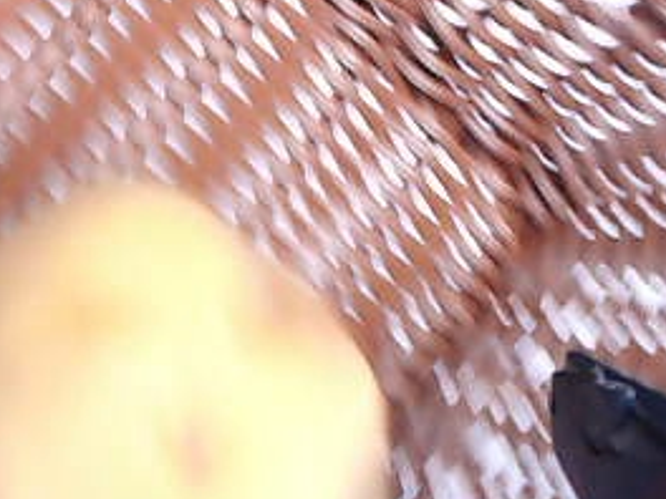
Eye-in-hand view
Query: Depth of pixel (81, 91) from the viewer (m)? Digits only.
Result: 0.196
Query: Depth of pixel (349, 230) from the viewer (m)? Digits only.
Result: 0.215
Query: Depth of pixel (480, 238) from the viewer (m)? Digits only.
Result: 0.230
Query: Depth of pixel (76, 99) from the viewer (m)? Digits only.
Result: 0.195
Query: Depth of pixel (520, 180) from the viewer (m)? Digits only.
Result: 0.236
